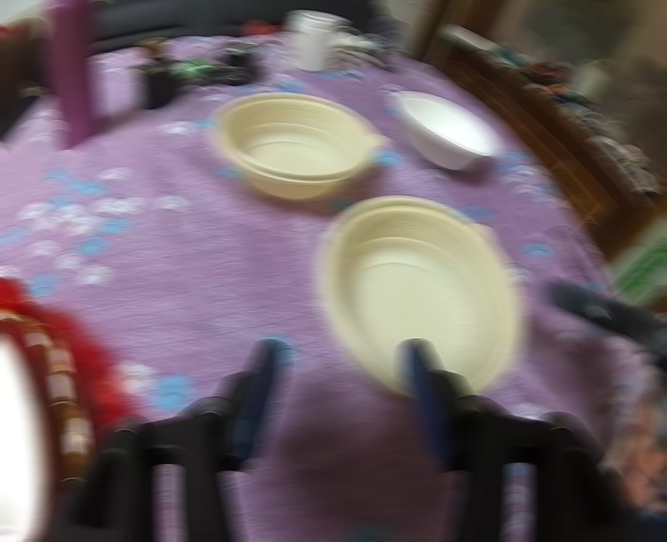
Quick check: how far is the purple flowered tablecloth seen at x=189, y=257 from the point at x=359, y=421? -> 16.0 cm
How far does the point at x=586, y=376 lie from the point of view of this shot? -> 21.7 cm
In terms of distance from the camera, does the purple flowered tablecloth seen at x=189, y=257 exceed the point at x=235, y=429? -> yes
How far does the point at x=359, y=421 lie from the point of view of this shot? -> 16.6 cm
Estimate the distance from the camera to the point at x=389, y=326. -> 19.4 cm
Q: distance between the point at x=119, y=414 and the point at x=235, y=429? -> 12.3 cm
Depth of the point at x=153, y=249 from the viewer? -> 19.5 cm
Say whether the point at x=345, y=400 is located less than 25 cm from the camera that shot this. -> yes
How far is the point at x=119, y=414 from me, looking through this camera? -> 12.9 cm
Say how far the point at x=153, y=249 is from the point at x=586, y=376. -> 41.8 cm
